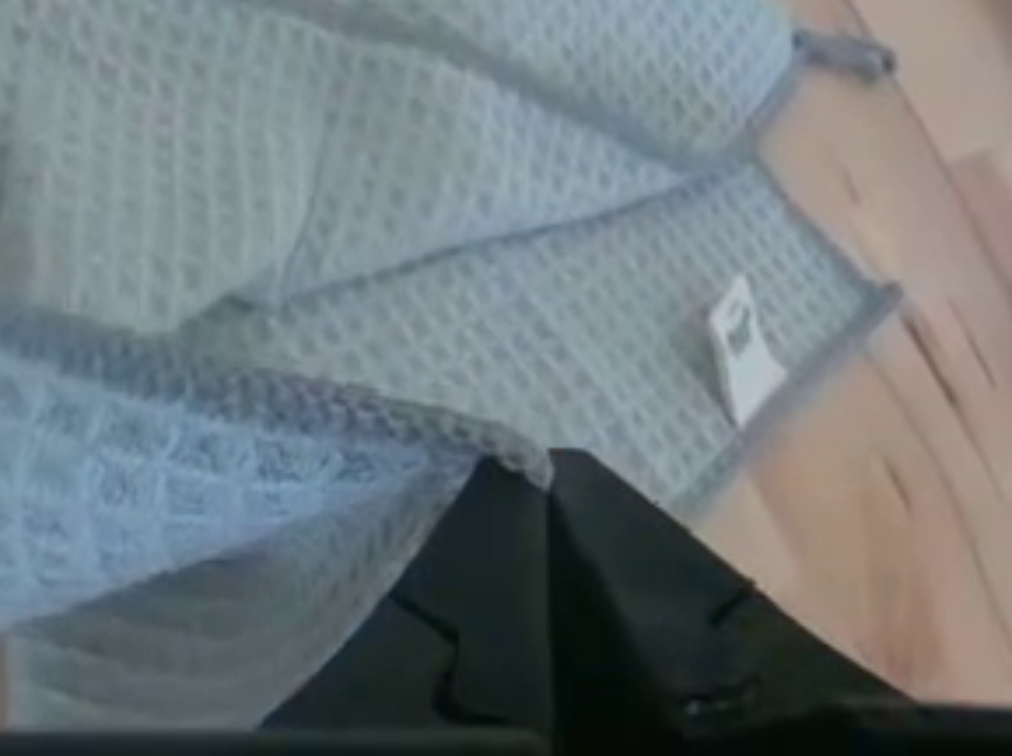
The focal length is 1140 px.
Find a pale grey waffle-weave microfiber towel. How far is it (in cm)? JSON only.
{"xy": [40, 274], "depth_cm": 21.8}
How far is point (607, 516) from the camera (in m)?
0.089
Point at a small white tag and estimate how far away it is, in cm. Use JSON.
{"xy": [758, 376], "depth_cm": 29.8}
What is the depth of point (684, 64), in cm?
31.4
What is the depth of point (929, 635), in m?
0.290
